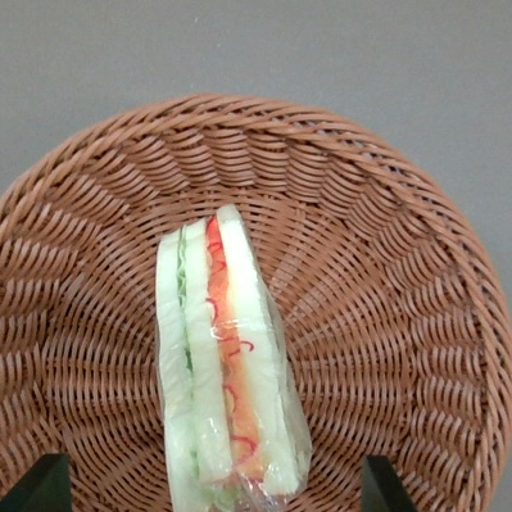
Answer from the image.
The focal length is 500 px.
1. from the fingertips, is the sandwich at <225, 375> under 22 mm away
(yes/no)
No
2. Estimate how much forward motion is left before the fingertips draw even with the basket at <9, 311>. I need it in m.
Approx. 0.111 m.
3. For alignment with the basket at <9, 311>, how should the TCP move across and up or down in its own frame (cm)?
The gripper should go 12.0 cm to the left and 3.1 cm up.
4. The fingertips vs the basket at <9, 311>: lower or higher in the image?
In the image, the fingertips appear lower than the basket at <9, 311>.
